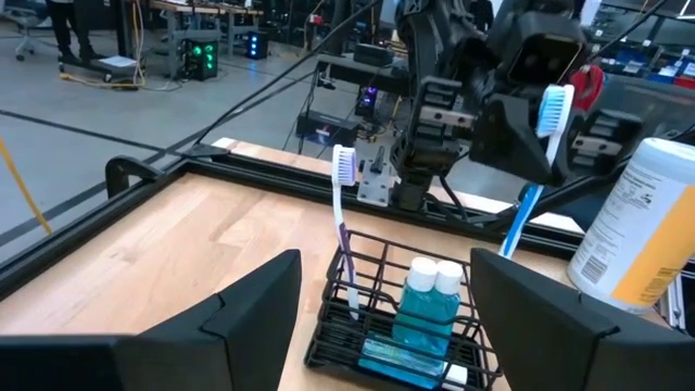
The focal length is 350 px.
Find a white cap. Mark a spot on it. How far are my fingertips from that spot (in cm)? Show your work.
Where the fingertips would meet: at (383, 260), depth ≈ 11.0 cm
White cap: at (424, 266), depth ≈ 29.4 cm
Ahead = object depth - fingertip depth = 29.4 - 11.0 = 18.4 cm
Right of the fingertips ≈ 5.1 cm
Down from the fingertips ≈ 3.7 cm
Distance = sqrt(ahead^2 + right^2 + down^2) = sqrt(18.4^2 + 5.1^2 + 3.7^2) = 19.4 cm
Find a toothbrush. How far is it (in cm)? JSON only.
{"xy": [558, 96], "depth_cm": 21.9}
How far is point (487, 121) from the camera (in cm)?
27.7
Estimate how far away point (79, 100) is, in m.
3.17
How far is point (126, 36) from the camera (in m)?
3.88
